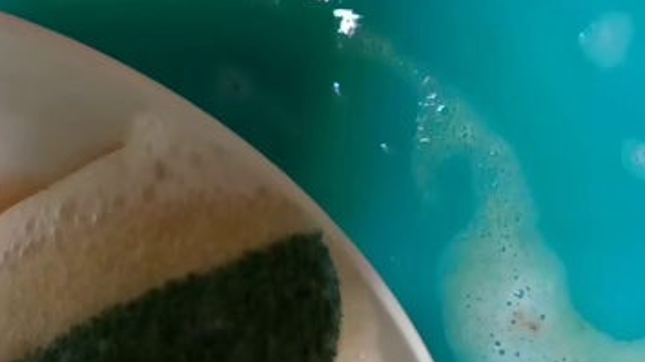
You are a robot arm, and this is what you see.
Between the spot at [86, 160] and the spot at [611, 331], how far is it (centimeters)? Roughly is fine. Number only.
9

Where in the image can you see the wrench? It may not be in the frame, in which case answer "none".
none

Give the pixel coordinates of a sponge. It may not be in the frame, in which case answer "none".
[152, 319]

